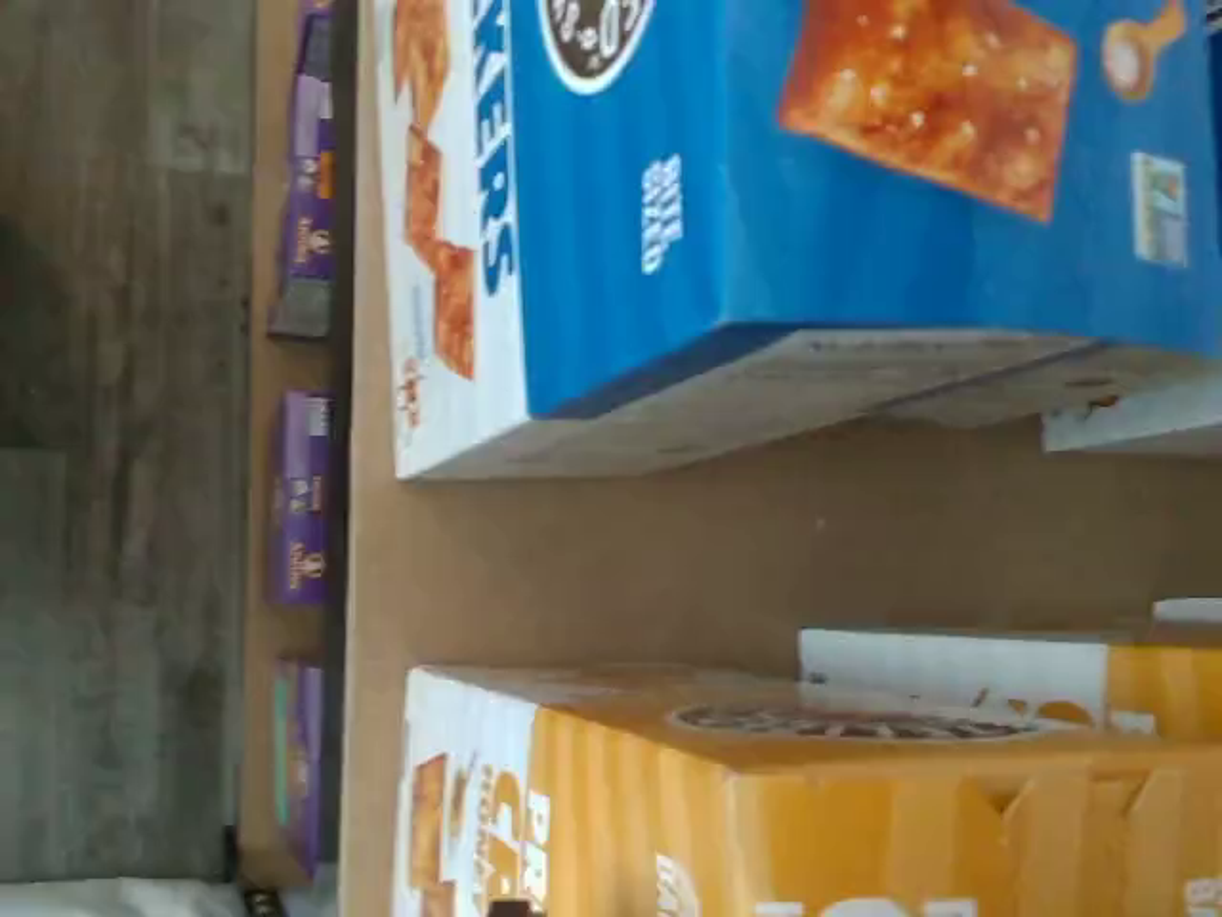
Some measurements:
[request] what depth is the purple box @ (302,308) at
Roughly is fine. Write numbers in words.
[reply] Eighty-five centimetres
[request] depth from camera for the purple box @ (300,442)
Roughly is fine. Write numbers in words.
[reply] Seventy-six centimetres
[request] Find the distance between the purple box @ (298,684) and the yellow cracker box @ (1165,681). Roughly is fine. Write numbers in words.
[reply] Sixty-six centimetres
